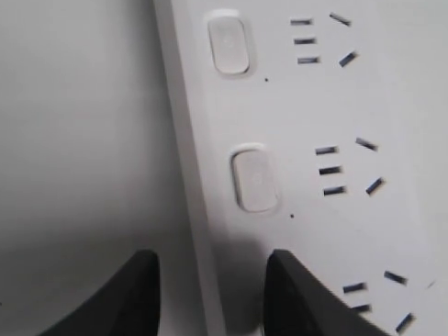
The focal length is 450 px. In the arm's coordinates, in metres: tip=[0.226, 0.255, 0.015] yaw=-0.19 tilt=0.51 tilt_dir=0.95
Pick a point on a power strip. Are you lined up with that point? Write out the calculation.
Power strip: pixel (318, 100)
Going straight down, the gripper lands at: (212, 308)
Gap right in the image ≈ 0.032 m
Gap up in the image ≈ 0.059 m
Image right, in the arm's axes = (cos(yaw), sin(yaw)) = (cos(-0.19), sin(-0.19)) = (0.982, -0.189)
Image up, in the arm's axes = (-sin(yaw), cos(yaw)) = (0.189, 0.982)
Move = gap right · image right + gap up · image up = 0.032 · (0.982, -0.189) + 0.059 · (0.189, 0.982) = (0.043, 0.052) m
Target = tip + move = (0.226, 0.255) + (0.043, 0.052) = (0.269, 0.307) m
Distance to move = √(0.043² + 0.052²) = 0.067 m
Lined up (within 0.02 m)? 0.067 ≥ 0.02, so no
